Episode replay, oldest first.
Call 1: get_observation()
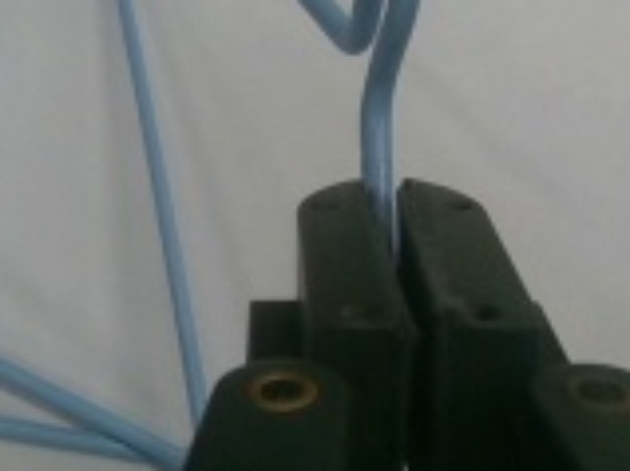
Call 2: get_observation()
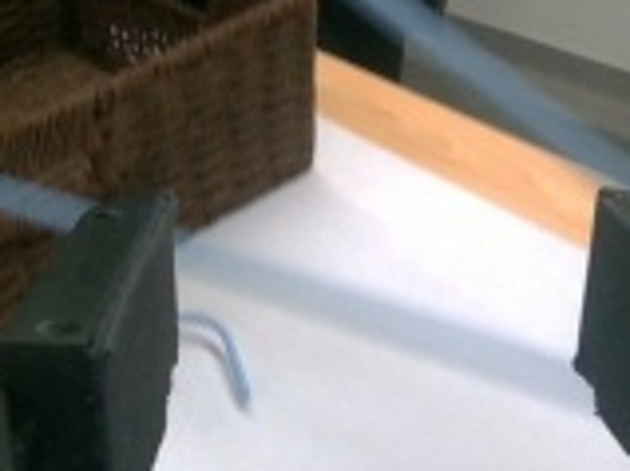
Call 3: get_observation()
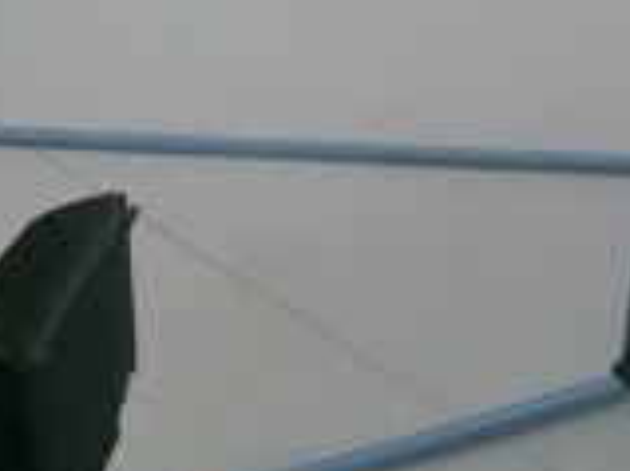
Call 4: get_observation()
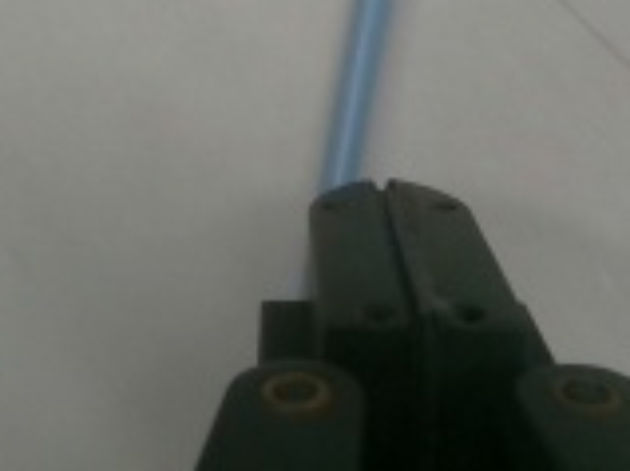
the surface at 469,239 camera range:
8.5 cm
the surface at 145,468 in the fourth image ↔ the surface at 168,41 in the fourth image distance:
6.0 cm
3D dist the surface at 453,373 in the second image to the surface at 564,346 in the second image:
5.8 cm
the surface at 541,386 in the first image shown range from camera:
7.3 cm
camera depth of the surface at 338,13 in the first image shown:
26.3 cm
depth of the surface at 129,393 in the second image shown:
7.9 cm
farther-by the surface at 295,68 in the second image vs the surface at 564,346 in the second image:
6.4 cm
